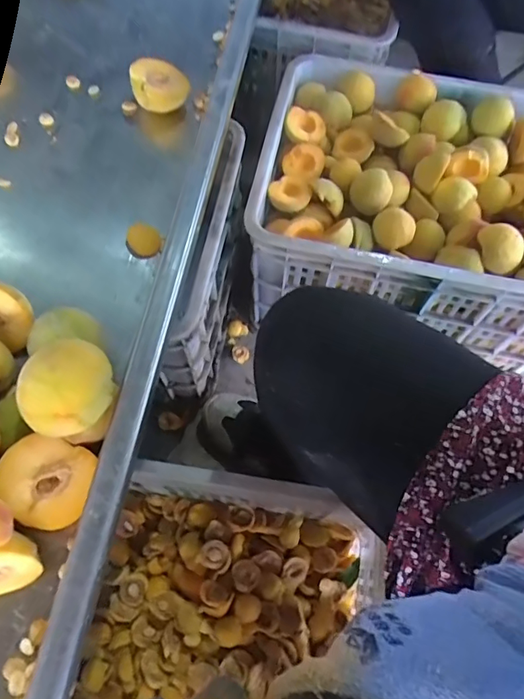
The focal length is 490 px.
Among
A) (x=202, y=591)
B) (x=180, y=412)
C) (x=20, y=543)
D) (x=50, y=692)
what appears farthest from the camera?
(x=180, y=412)

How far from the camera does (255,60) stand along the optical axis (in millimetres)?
865

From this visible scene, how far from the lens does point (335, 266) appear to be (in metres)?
0.668

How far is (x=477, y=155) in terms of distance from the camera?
72.0cm

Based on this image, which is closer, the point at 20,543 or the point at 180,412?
the point at 20,543

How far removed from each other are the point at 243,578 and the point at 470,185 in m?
0.623

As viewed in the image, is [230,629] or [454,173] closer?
[230,629]

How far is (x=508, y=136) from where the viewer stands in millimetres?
798

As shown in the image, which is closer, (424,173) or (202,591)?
(202,591)

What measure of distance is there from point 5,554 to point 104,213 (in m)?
0.321

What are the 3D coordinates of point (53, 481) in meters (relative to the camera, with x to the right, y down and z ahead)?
(-0.143, 0.090, 0.338)

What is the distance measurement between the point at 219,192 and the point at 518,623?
0.583m

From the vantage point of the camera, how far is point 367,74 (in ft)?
2.561

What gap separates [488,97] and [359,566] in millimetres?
751

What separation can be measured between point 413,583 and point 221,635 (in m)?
0.296

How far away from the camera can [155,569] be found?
0.584 metres

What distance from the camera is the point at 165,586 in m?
0.569

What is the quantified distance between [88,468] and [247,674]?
34.2cm

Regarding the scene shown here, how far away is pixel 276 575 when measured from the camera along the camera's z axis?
1.857ft

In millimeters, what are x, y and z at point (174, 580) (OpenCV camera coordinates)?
(-101, 266, 568)

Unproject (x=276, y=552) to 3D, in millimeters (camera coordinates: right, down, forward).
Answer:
(17, 238, 580)

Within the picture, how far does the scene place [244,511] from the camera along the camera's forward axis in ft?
1.904

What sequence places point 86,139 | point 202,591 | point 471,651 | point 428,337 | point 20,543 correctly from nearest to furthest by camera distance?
point 471,651
point 20,543
point 428,337
point 86,139
point 202,591
